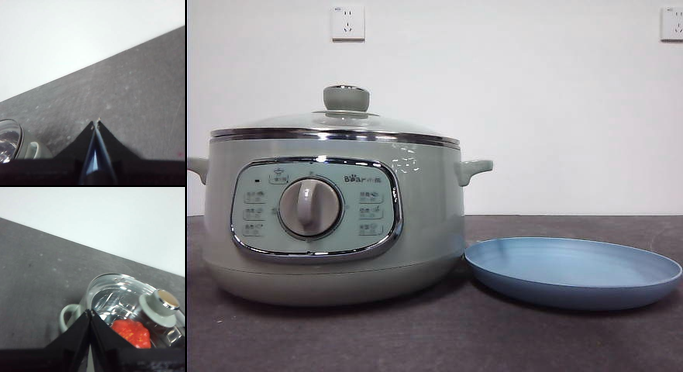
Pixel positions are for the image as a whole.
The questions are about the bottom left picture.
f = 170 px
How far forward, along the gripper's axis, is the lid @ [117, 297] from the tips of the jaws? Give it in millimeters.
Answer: Depth-wise, along the approach, the lid @ [117, 297] lies in front of the fingers by 233 millimeters.
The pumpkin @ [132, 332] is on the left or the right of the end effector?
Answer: Relative to the end effector, the pumpkin @ [132, 332] falls on the right.
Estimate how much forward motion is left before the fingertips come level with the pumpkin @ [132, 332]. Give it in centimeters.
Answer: The along-axis distance from the fingertips to the pumpkin @ [132, 332] works out to 14 centimeters.
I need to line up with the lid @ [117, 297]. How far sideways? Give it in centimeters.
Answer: With respect to the gripper tips, the lateral displacement of the lid @ [117, 297] is 6 centimeters right.
